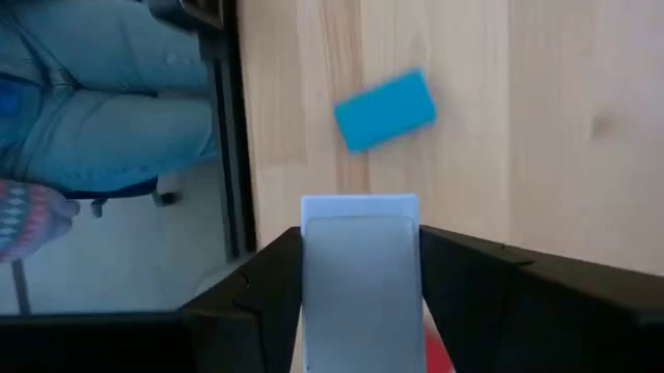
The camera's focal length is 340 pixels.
Quick question, how long is the teal block seen at x=386, y=109?
Answer:
6.3 cm
Tell me the distance between the camera and the white block seen at x=361, y=271.
Answer:
9.2 cm
the depth at the teal block seen at x=386, y=109?
Answer:
22.1 cm
Would the teal block seen at x=386, y=109 make it through a 6 cm-wide passage?
Answer:
yes
